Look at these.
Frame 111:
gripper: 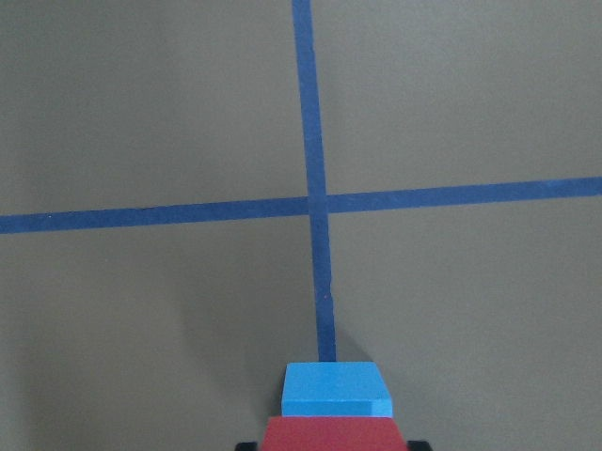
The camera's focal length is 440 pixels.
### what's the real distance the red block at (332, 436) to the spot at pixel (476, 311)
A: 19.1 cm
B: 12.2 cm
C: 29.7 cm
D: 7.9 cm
B

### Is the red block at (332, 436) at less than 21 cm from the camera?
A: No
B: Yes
B

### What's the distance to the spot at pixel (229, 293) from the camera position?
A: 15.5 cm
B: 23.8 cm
B

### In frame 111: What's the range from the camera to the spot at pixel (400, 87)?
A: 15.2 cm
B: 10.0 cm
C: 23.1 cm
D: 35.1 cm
C

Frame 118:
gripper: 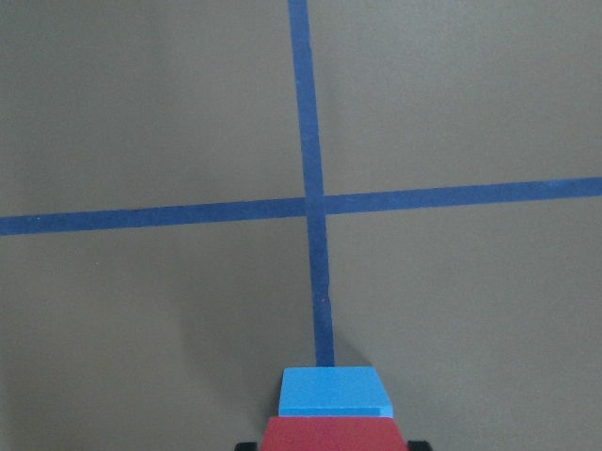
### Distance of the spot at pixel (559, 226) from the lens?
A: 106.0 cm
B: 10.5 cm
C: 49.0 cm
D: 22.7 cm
D

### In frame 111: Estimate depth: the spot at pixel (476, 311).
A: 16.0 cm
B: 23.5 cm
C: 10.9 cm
B

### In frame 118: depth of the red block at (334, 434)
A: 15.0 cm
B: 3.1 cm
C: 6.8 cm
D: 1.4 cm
A

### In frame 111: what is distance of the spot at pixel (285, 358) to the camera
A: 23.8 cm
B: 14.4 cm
A

